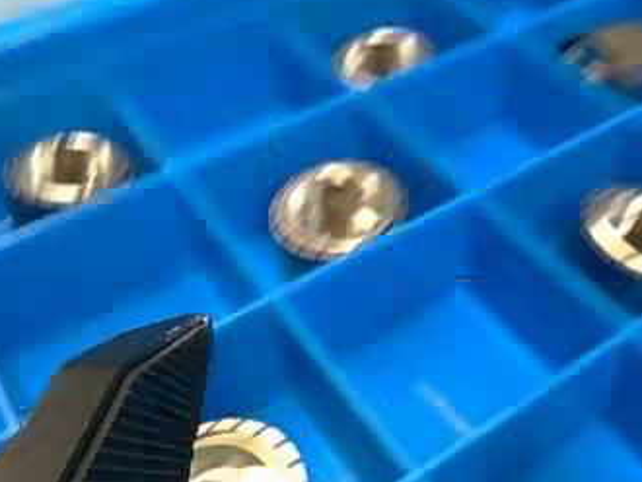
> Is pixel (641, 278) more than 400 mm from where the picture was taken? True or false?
false
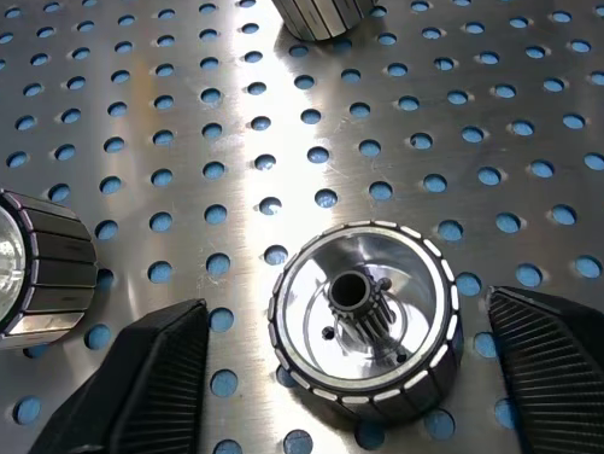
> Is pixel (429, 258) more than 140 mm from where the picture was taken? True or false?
false
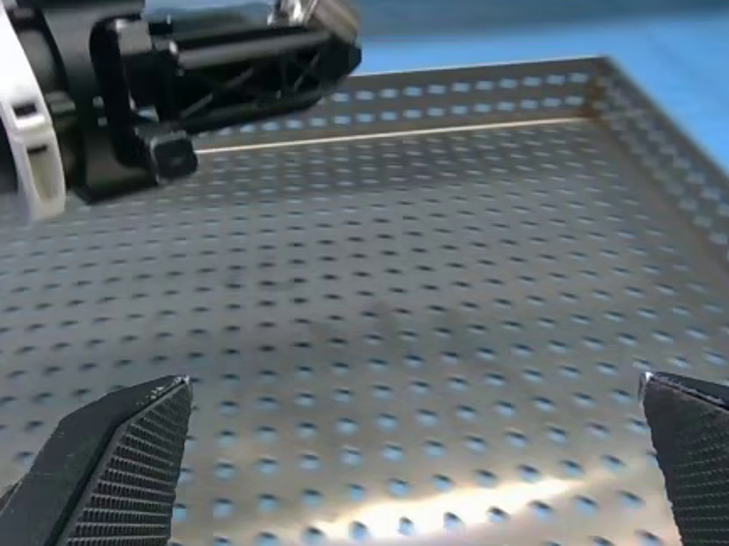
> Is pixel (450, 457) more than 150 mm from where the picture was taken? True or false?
true
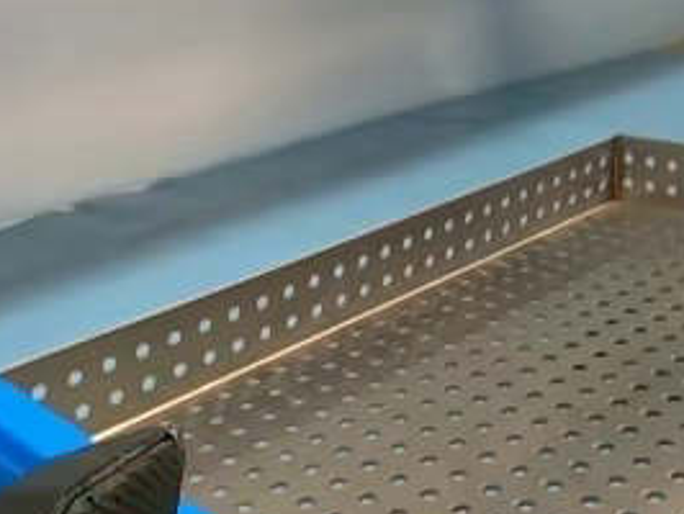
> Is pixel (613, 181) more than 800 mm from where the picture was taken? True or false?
false
